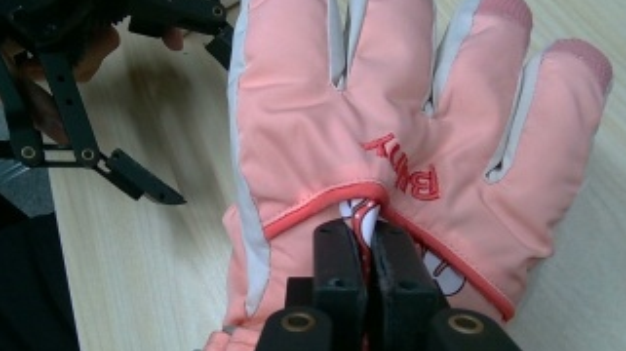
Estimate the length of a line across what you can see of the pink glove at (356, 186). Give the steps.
Real span ≈ 9.2 cm
Edge pixels: (236, 172), (565, 212)
Span in the image = sqrt((565 - 236)^2 + (212 - 172)^2) = 331 px
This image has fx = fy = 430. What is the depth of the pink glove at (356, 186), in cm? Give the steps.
Depth = focal length * real span / span in the image = 430 * 9.2 / 331 = 12.0 cm
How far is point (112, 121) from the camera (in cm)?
28.2
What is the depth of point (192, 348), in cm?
20.6
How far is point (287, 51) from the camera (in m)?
0.116
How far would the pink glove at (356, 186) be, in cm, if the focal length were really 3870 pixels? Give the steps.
Depth = focal length * real span / span in the image = 3870 * 9.2 / 331 = 107.6 cm
